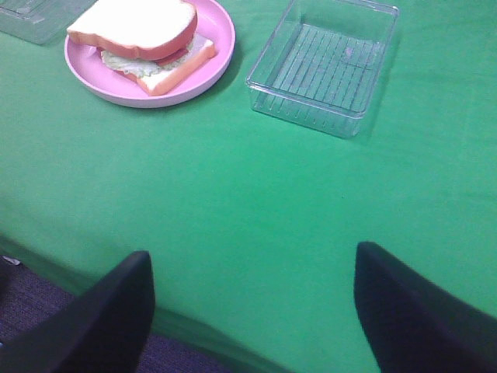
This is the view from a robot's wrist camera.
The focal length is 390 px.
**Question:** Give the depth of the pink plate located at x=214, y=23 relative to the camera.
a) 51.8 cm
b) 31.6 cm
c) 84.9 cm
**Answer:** a) 51.8 cm

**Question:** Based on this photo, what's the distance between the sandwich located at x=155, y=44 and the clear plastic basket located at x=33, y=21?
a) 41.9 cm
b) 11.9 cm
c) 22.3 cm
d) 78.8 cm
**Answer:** c) 22.3 cm

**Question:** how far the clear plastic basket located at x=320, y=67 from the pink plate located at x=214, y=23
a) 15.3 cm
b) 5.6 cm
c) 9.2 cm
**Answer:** a) 15.3 cm

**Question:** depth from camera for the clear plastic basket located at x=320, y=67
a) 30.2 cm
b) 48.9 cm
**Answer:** b) 48.9 cm

